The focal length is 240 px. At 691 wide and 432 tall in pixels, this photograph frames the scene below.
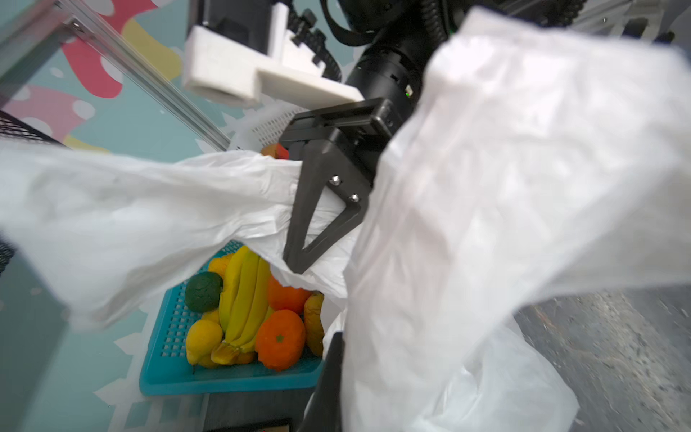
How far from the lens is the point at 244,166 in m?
0.128

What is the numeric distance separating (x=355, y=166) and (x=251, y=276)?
36.8 cm

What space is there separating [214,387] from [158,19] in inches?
23.12

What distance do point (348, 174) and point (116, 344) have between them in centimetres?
48.4

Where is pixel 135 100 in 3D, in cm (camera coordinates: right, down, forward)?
(-43.8, -20.7, 49.3)

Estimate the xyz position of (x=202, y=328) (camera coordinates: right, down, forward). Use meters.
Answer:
(-0.249, 0.189, 0.406)

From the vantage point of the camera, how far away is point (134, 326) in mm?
405

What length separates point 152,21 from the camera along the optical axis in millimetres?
444

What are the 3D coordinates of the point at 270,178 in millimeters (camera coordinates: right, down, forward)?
(-45, -16, 136)

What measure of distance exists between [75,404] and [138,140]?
1.335 ft

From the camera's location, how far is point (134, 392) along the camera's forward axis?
1.256 feet

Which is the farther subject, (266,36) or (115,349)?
(115,349)

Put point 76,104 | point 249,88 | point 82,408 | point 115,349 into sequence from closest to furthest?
1. point 249,88
2. point 82,408
3. point 115,349
4. point 76,104

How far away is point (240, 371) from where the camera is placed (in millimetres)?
359

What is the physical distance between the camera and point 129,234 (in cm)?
8.5

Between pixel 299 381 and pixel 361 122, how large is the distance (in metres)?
0.286

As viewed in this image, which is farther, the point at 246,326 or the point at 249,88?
the point at 246,326

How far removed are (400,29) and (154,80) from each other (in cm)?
57.9

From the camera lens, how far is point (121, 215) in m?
0.085

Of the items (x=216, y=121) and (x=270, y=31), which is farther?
(x=216, y=121)

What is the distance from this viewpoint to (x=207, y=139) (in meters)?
0.625

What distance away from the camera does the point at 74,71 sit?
0.414 meters

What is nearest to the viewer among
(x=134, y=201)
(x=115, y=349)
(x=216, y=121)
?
(x=134, y=201)
